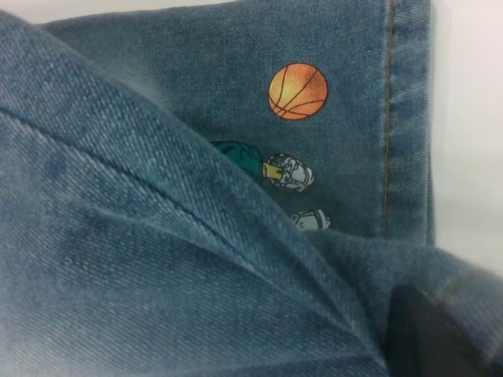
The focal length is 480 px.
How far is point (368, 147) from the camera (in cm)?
23.9
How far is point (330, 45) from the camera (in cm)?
25.4
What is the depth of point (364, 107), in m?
0.24
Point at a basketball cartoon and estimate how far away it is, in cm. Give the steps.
Location: (297, 92)
Endpoints: (269, 91), (327, 91)
Apparent size = 327 - 269 = 58 px
Real size: about 3.1 cm
Distance = focal length * real size / apparent size = 480 * 3.1 / 58 = 25.7 cm
